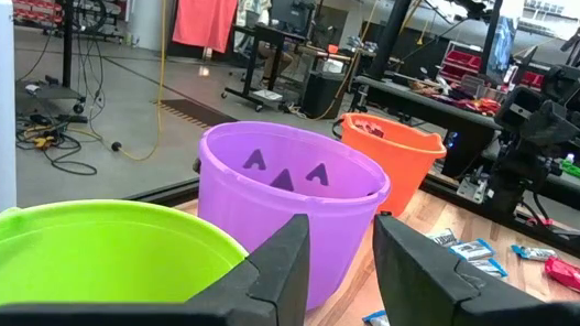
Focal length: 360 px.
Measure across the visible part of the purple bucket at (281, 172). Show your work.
Real span ≈ 14.5 cm
Edge pixels: (200, 159), (359, 243)
Span in pixels = sqrt((359 - 200)^2 + (243 - 159)^2) = 180 px
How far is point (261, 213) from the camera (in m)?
0.251
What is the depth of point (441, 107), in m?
1.033
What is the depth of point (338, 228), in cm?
26.8
